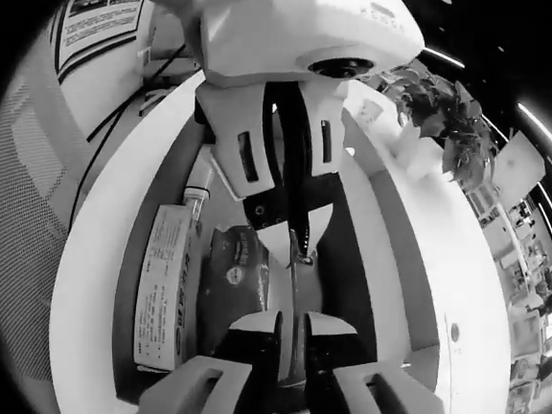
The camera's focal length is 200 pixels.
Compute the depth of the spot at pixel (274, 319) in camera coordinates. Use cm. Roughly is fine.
~9 centimeters.

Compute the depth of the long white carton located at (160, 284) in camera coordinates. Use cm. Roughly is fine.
~11 centimeters.

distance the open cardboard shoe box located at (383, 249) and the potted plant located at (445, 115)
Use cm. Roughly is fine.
~37 centimeters.

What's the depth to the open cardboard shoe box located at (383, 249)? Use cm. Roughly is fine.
~24 centimeters.

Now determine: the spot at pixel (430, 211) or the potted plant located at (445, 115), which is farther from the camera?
The spot at pixel (430, 211).

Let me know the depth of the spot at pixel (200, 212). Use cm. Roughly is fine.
~19 centimeters.

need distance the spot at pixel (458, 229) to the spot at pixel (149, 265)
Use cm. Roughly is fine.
~70 centimeters.

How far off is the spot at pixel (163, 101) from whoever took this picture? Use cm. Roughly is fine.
~34 centimeters.

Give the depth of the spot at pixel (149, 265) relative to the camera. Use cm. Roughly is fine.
~11 centimeters.

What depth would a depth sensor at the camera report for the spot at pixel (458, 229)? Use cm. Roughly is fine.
~42 centimeters.

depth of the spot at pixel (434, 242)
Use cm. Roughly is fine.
~33 centimeters.

